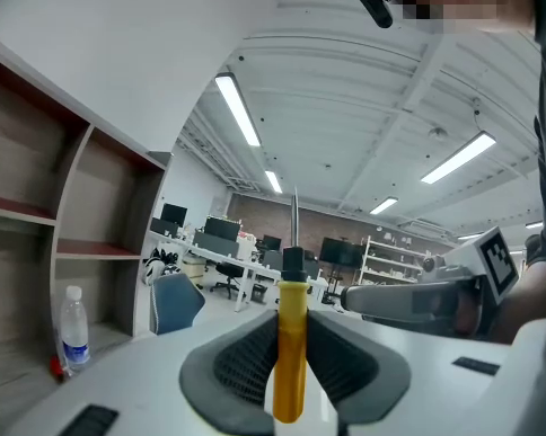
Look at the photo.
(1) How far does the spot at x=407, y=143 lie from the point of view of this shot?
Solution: I'd say 186.6cm.
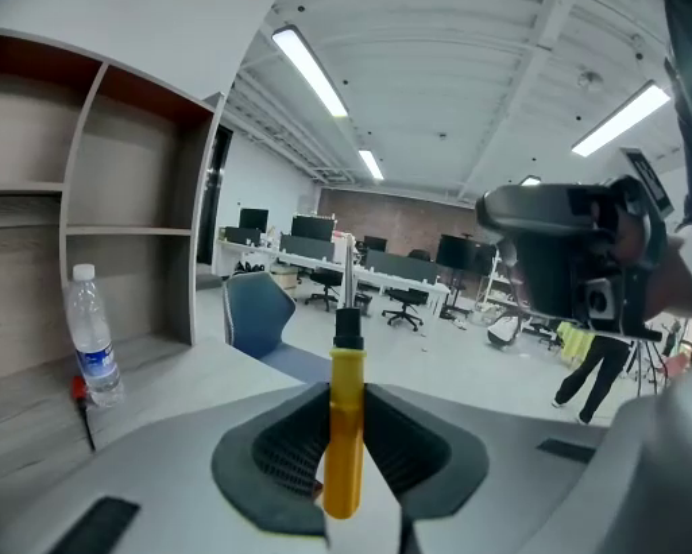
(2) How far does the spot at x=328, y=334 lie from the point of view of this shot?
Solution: I'd say 233.1cm.
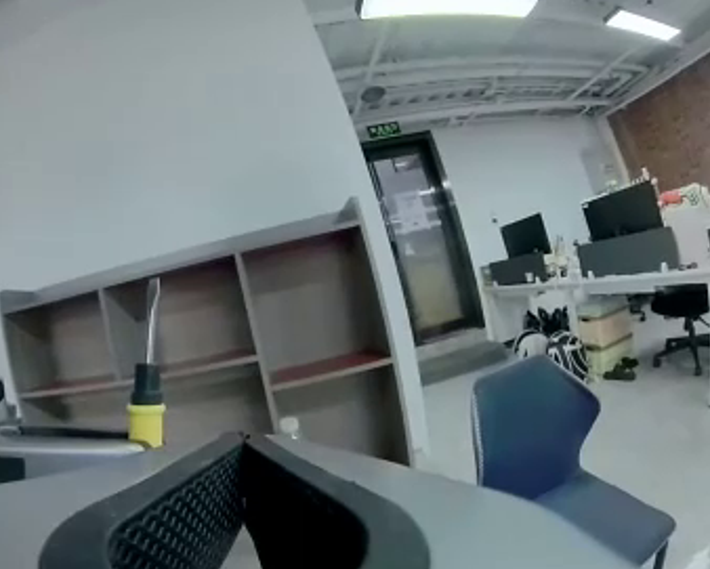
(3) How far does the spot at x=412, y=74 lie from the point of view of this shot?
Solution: I'd say 260.3cm.
